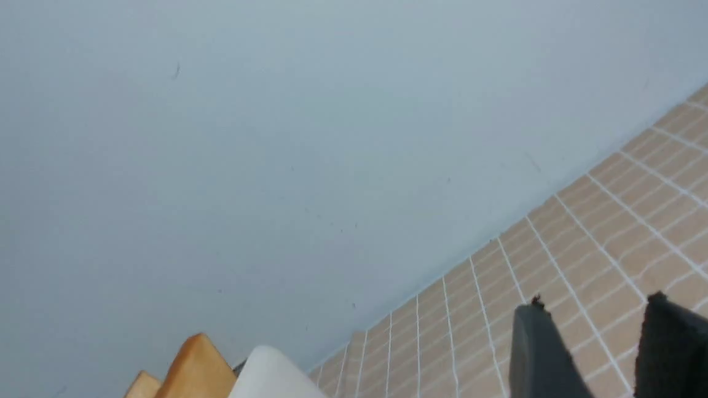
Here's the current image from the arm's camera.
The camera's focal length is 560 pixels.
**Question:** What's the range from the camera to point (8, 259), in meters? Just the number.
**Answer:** 0.871

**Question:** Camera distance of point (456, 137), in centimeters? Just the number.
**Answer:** 76.6

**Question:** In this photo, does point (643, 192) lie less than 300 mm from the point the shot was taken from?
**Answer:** no

